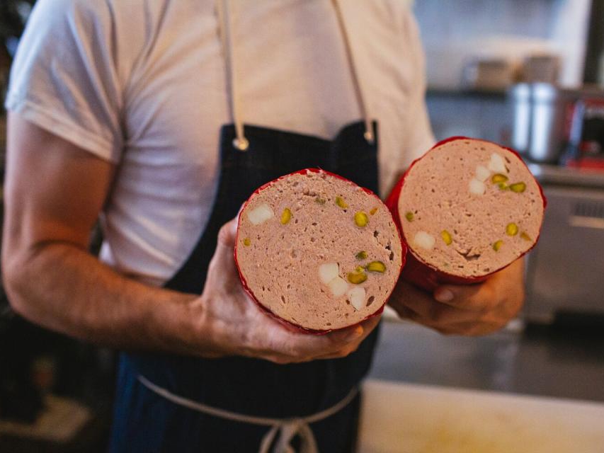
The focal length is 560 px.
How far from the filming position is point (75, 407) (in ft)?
6.93

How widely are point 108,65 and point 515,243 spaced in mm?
515

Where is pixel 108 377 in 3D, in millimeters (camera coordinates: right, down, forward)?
(-778, 608, 2253)

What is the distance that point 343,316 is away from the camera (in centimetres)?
50

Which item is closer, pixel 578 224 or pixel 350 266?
pixel 350 266

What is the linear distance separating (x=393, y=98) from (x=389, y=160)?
10cm

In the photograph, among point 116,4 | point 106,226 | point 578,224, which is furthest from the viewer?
point 578,224

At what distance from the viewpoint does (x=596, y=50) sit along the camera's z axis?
2612mm

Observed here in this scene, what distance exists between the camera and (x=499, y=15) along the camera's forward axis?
2733 mm

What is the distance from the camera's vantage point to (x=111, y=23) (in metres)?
0.69

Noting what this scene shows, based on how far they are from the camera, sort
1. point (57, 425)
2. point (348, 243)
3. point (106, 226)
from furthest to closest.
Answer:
1. point (57, 425)
2. point (106, 226)
3. point (348, 243)

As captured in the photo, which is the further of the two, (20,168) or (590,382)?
(590,382)

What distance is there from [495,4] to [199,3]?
2.39 metres

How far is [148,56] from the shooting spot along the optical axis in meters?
0.71

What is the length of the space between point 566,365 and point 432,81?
5.90 feet

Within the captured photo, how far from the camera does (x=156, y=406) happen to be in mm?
813

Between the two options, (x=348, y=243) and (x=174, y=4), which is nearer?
(x=348, y=243)

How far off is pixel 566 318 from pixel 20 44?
1559 mm

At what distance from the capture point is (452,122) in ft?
9.29

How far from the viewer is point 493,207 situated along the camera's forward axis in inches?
22.0

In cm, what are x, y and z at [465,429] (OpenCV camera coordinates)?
(28, 35, 97)

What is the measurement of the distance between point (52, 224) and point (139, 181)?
0.12 meters

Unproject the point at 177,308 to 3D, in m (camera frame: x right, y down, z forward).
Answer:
(-0.14, 0.10, 0.65)
